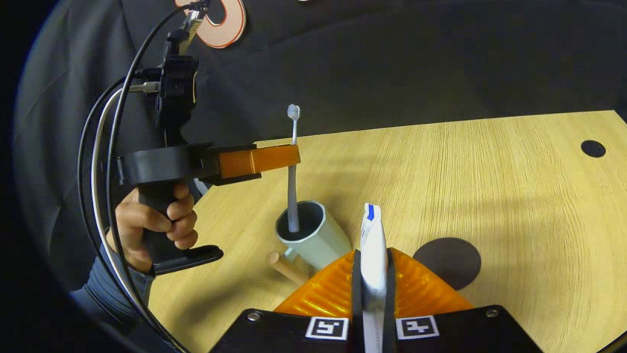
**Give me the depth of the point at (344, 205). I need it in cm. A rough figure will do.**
40

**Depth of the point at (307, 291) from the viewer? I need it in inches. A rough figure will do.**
4

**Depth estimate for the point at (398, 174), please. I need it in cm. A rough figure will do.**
40

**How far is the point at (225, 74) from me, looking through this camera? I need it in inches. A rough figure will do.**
24

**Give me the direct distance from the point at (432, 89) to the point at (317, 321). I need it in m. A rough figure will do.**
0.47

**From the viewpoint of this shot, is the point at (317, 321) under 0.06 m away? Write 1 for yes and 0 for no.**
0

